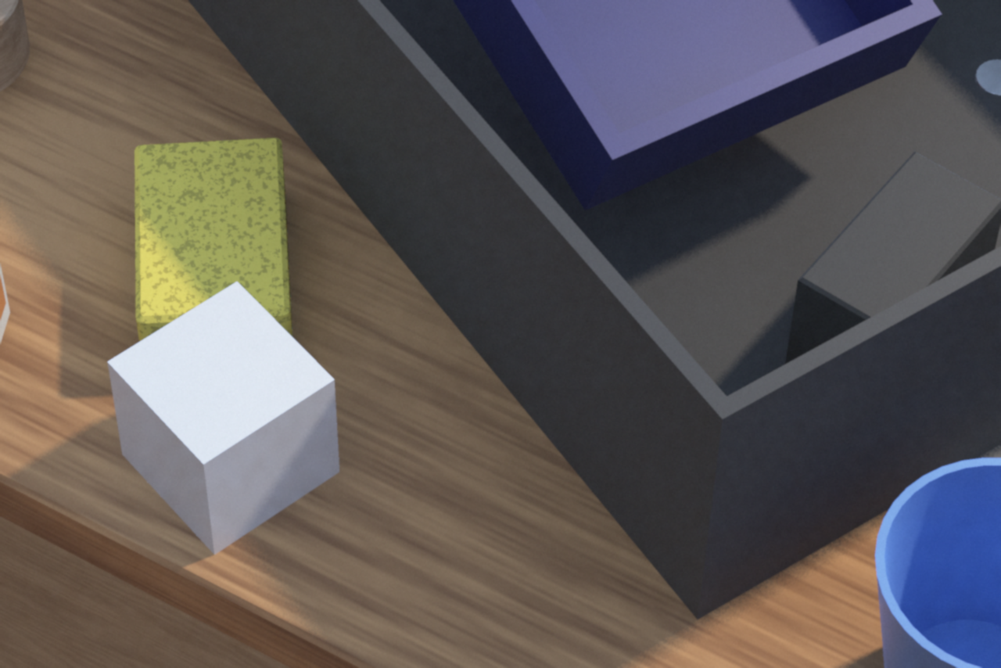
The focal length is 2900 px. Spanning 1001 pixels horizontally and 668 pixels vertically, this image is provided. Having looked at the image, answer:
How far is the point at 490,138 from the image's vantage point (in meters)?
0.990

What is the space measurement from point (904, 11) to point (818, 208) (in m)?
0.096

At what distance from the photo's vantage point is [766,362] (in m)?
1.079

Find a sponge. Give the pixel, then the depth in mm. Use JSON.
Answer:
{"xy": [209, 228], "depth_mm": 1077}

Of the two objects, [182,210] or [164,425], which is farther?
[182,210]

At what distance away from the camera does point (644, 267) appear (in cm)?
110.6

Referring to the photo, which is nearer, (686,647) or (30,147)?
(686,647)

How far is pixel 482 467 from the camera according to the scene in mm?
1053

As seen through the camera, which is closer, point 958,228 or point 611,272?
point 611,272

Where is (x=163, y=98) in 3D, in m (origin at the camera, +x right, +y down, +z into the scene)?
(-0.135, -0.094, 1.160)

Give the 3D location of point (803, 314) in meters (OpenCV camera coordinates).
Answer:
(0.108, -0.007, 1.038)

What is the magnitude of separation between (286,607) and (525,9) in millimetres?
227

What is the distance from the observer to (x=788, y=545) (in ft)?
3.331

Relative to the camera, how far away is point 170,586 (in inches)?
40.82

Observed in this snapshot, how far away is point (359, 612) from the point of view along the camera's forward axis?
3.331 ft

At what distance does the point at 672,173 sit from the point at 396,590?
217mm

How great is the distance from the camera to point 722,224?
1.119m

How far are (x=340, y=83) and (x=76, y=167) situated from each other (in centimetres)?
12.4
